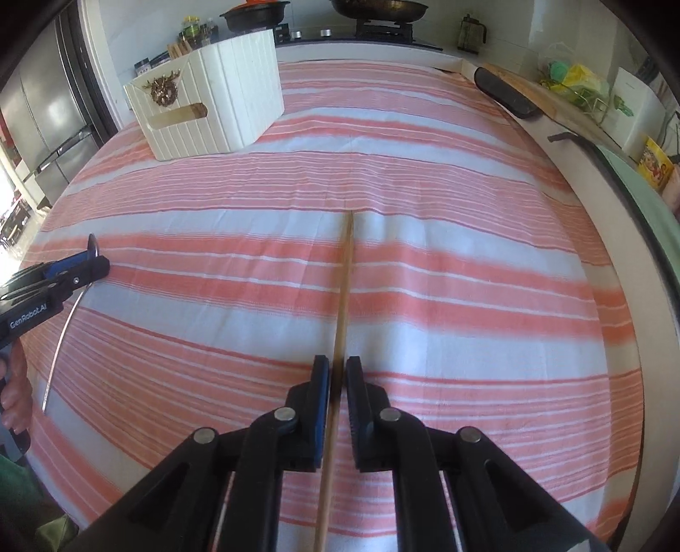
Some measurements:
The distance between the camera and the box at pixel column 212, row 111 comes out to 18.5 cm.
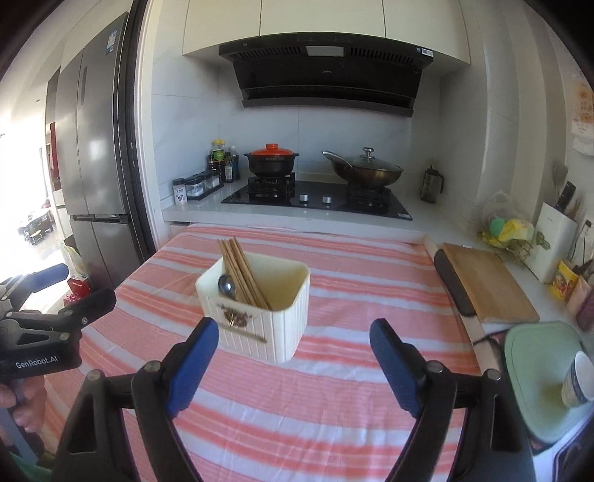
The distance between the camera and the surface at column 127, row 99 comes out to 52.7 cm.
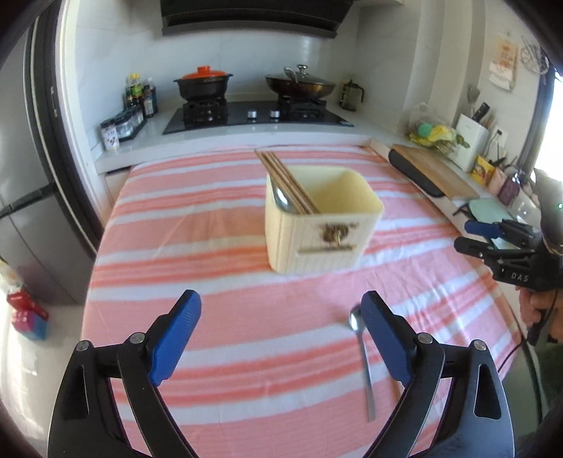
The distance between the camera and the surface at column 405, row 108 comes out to 76.5 cm.
